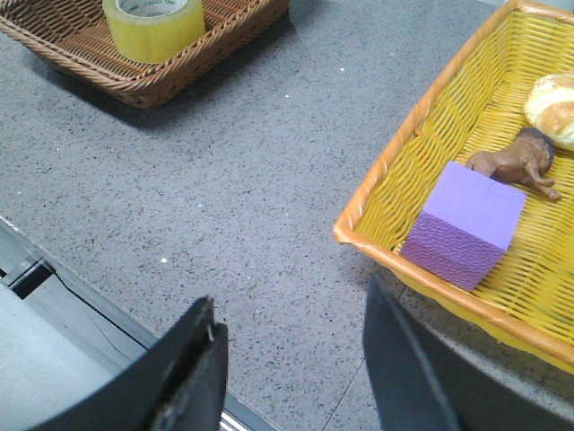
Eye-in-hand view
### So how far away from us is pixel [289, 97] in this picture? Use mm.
Estimated at 500 millimetres.

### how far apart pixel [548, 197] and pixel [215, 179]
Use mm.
About 305 millimetres.

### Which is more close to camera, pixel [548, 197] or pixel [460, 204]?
It's pixel [460, 204].

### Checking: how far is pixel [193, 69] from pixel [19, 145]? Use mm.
Roughly 191 millimetres in a straight line.

